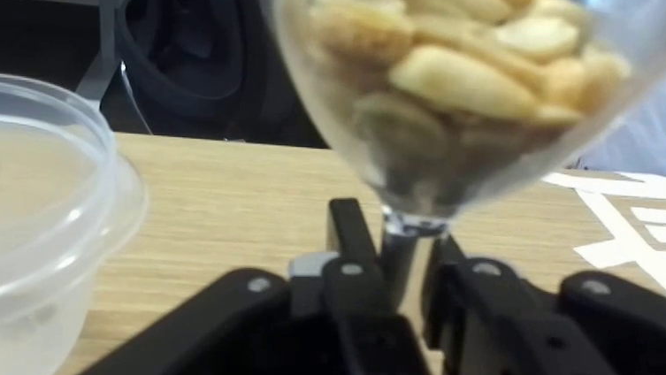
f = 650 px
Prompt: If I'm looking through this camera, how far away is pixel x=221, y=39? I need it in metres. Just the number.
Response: 1.005

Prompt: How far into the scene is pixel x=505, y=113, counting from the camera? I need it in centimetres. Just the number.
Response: 9.6

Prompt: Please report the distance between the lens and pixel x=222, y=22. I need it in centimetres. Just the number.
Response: 96.0

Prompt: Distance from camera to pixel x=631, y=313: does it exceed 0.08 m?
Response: yes

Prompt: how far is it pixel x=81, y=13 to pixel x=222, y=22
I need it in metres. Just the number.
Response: 1.990

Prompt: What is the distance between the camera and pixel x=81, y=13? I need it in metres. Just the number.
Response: 2.661

